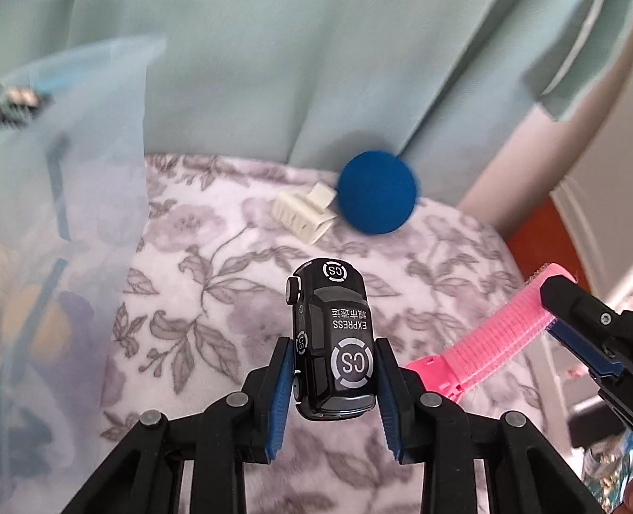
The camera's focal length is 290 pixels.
sensor-to-surface at (277, 175) distance	30.0 cm
depth to the surface at (135, 379)	15.3 cm
true distance the surface at (530, 205) to the surface at (135, 379)	48.7 cm
est. distance the surface at (379, 508) to the surface at (277, 175)	31.3 cm
the surface at (281, 259) range from camera	24.4 cm
